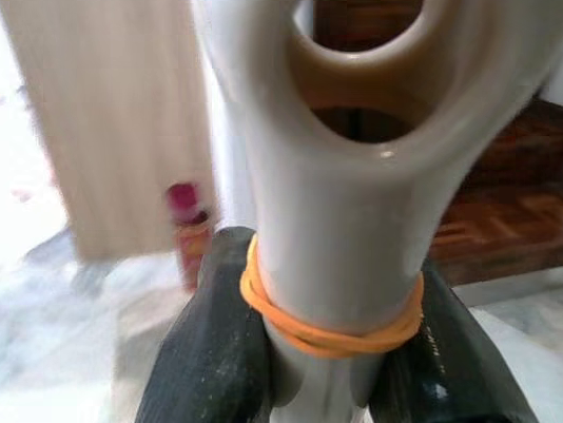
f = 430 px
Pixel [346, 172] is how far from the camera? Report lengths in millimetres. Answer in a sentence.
In camera coordinates, pixel [346, 172] has a depth of 61 mm.
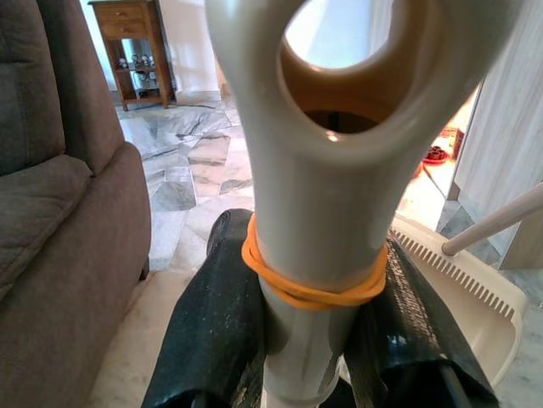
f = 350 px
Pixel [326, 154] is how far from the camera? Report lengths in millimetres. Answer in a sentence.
In camera coordinates, pixel [326, 154] has a depth of 62 mm.
